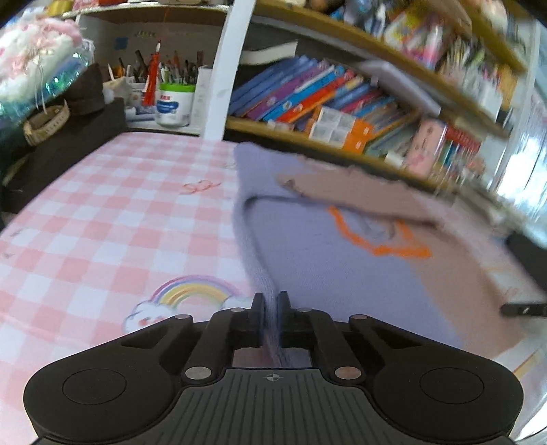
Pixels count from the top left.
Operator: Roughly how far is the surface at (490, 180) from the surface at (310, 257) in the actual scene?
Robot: Estimated: 91.5 cm.
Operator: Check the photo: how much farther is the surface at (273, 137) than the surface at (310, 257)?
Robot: 31.2 cm farther.
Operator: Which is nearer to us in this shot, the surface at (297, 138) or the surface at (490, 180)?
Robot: The surface at (297, 138) is nearer.
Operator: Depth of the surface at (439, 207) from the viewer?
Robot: Somewhere near 57.1 cm.
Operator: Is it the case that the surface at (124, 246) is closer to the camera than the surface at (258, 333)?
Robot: No
